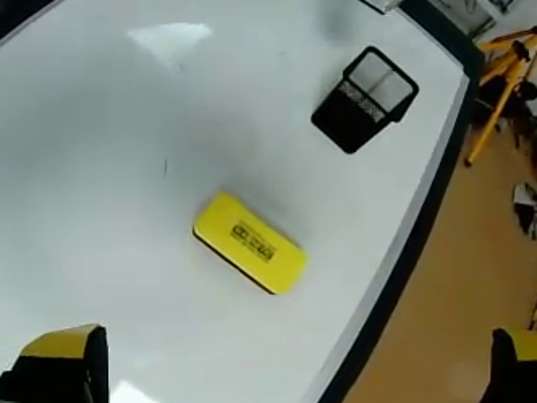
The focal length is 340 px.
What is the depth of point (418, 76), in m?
0.541
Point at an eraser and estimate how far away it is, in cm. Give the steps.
Pixel: (246, 241)
Opposite edges: (202, 207), (299, 281)
Size in pixels = √((299 − 202)² + (281 − 207)²) = 122 px
True size ≈ 11.5 cm
Distance = focal length × true size / size in pixels = 340 × 11.5 / 122 = 32.0 cm
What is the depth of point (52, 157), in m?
0.290
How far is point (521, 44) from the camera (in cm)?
132.8
